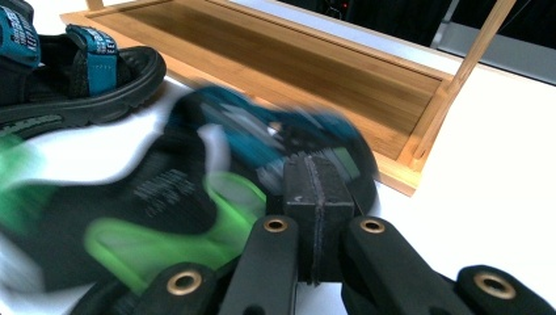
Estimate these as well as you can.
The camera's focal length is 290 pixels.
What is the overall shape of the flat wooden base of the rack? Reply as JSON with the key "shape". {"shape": "rectangular"}
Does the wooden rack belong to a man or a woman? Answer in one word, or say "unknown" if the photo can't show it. Unknown
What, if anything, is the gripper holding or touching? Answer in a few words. Black and green footwear, apparently
Quick one: depth of point <523, 147>? Use cm. 26.4
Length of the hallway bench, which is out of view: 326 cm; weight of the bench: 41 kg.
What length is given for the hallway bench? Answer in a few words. 326 cm
Does the spot at <163, 210> fall at a range of less than 8 cm from the camera? Answer yes or no. No.
